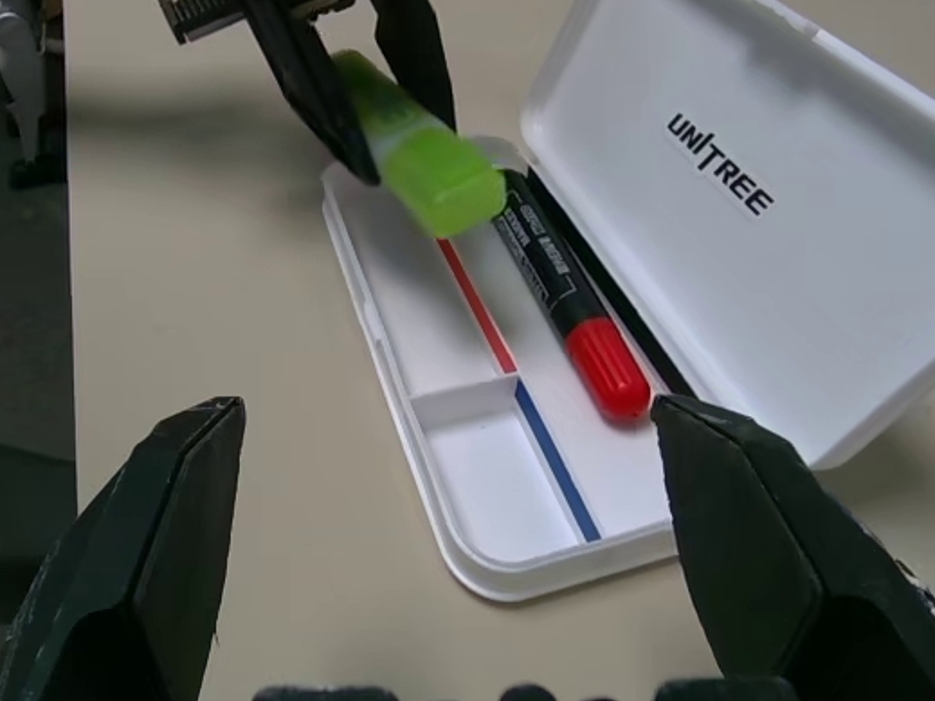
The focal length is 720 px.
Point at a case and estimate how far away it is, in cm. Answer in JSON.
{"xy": [771, 193], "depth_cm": 20.4}
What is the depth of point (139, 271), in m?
0.275
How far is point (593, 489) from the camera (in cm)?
20.1
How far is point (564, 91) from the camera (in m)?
0.288
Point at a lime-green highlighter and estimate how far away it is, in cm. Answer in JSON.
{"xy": [444, 179], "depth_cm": 21.3}
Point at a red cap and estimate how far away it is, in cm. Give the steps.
Pixel: (604, 359)
Edge pixels: (582, 323), (636, 417)
Apparent size = √((636 - 582)² + (417 - 323)²) = 108 px
Real size ≈ 3.5 cm
Distance = focal length × real size / apparent size = 720 × 3.5 / 108 = 23.3 cm
